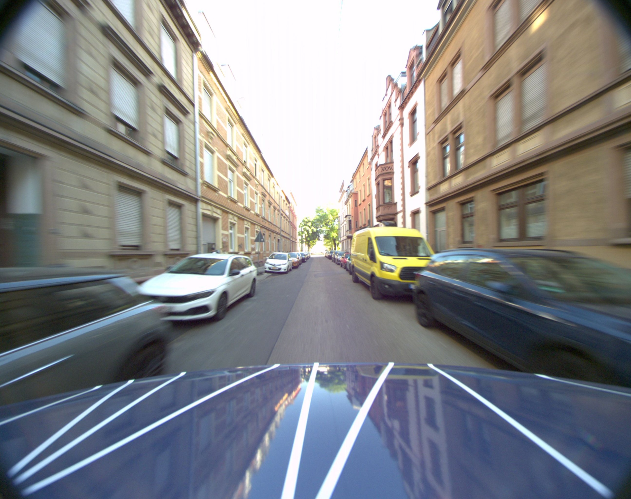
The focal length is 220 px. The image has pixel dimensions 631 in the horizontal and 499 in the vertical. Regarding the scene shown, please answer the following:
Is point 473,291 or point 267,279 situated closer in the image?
point 473,291

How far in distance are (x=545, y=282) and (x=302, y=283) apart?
9.62m

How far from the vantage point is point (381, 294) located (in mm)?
6283

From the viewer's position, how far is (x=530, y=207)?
6787 millimetres

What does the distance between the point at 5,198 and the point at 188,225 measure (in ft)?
17.4

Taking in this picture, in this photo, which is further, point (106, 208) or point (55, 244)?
point (106, 208)

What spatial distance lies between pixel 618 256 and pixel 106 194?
12.3m

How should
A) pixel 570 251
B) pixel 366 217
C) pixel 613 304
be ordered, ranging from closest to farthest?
pixel 613 304, pixel 570 251, pixel 366 217

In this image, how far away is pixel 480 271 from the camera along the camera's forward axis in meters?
3.16

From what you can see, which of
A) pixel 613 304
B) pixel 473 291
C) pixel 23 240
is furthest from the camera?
pixel 23 240

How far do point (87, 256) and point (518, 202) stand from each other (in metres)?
12.4

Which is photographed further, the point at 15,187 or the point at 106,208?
the point at 106,208

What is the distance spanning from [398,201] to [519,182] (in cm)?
1022

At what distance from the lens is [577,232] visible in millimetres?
5409

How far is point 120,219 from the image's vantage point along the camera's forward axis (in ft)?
21.7

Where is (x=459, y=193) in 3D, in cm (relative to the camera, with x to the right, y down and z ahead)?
(612, -251, 951)

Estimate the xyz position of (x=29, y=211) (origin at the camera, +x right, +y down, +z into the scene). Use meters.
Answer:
(-5.93, -0.84, 4.58)

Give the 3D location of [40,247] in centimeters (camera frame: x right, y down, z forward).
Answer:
(-569, -9, 457)

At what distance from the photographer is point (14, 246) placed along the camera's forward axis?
4578 mm

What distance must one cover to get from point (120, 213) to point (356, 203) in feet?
108

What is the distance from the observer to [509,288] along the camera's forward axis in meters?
2.58

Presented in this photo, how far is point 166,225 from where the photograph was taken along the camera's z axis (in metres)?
8.55

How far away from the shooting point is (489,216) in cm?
817
